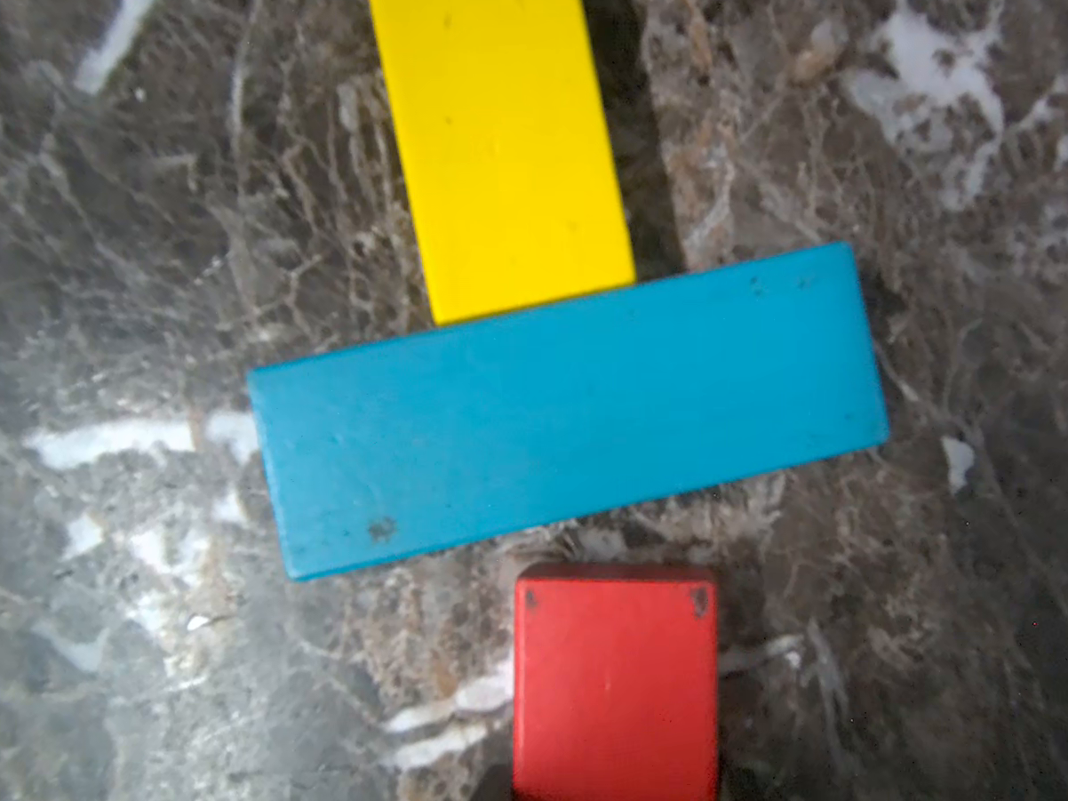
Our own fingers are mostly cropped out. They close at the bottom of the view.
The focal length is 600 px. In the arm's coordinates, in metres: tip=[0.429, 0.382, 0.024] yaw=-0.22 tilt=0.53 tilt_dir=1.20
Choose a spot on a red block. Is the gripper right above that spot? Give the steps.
Red block: at (613, 718)
Going straight down, the gripper lands at: (607, 796)
Offset right in the picture ≈ 0.000 m
Offset up in the picture ≈ 0.015 m
Picture right, in the arm's axes = (cos(yaw), sin(yaw)) = (cos(-0.22), sin(-0.22)) = (0.976, -0.218)
Picture up, in the arm's axes = (-sin(yaw), cos(yaw)) = (0.218, 0.976)
Move = offset right × picture right + offset up × picture up = 0.000 × (0.976, -0.218) + 0.015 × (0.218, 0.976) = (0.003, 0.015) m
Target = tip + move = (0.429, 0.382) + (0.003, 0.015) = (0.432, 0.397) m
Length of the move = √(0.003² + 0.015²) = 0.015 m
Lined up (within 0.02 m)? 0.015 < 0.02, so yes
